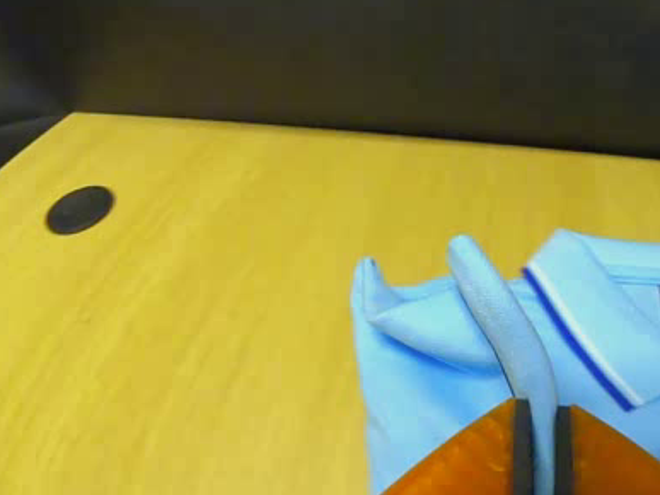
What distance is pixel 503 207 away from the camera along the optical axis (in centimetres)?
29.9

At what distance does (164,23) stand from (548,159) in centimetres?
28.9

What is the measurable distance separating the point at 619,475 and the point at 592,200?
0.237m

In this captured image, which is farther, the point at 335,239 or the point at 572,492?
the point at 335,239

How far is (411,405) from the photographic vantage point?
190 millimetres

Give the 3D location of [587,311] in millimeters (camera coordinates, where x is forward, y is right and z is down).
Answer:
(210, 106, 33)

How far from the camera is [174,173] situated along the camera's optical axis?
1.210 feet

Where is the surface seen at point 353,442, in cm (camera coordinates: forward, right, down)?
(20.0, 0.3, 8.4)

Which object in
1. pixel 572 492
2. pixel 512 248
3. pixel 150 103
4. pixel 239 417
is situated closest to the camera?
pixel 572 492

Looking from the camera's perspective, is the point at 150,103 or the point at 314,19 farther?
the point at 150,103

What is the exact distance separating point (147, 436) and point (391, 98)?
10.46 inches

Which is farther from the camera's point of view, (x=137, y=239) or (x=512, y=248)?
(x=137, y=239)

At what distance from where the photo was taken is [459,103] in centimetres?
32.9

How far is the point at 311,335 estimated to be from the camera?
246 millimetres

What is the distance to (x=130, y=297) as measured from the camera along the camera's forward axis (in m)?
0.280

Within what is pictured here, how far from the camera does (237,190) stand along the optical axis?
13.48 inches

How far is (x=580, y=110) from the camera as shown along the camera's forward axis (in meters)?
0.305

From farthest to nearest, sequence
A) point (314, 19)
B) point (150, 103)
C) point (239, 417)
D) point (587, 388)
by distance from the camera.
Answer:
point (150, 103), point (314, 19), point (239, 417), point (587, 388)

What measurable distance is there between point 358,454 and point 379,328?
0.185 feet

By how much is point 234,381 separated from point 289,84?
0.225 m

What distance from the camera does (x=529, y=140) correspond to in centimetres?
33.7

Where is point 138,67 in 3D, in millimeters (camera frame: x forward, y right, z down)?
(385, -159, -144)
